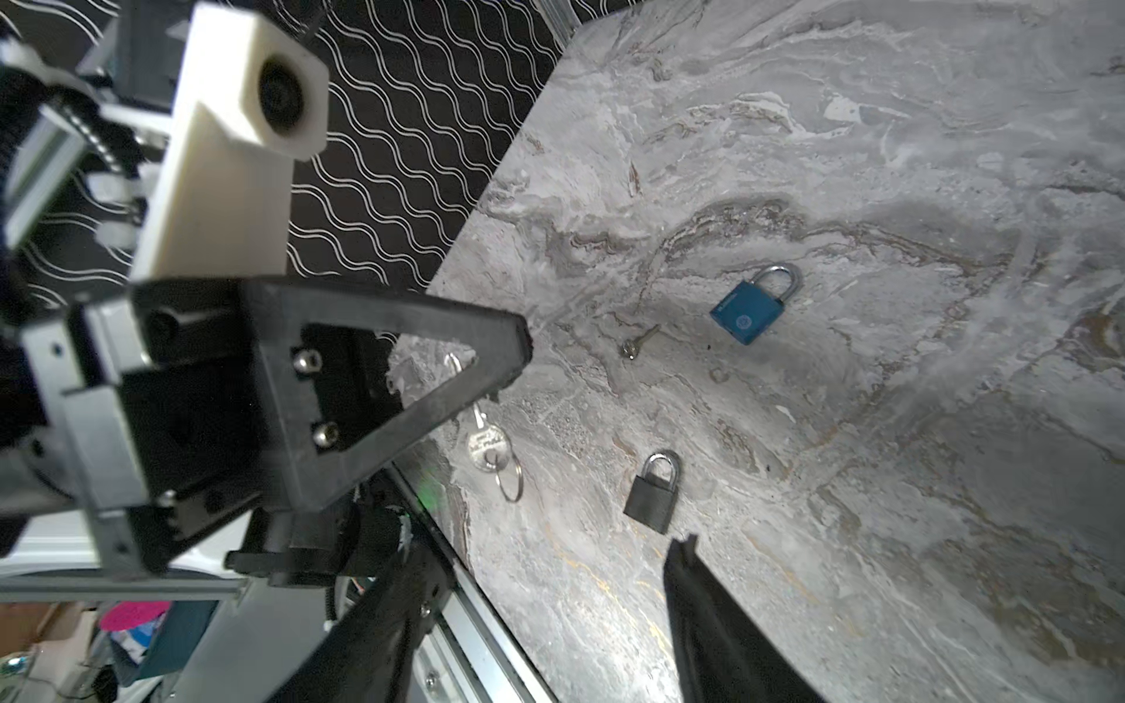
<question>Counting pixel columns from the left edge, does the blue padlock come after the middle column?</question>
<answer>yes</answer>
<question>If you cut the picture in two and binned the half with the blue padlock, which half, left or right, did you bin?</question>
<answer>right</answer>
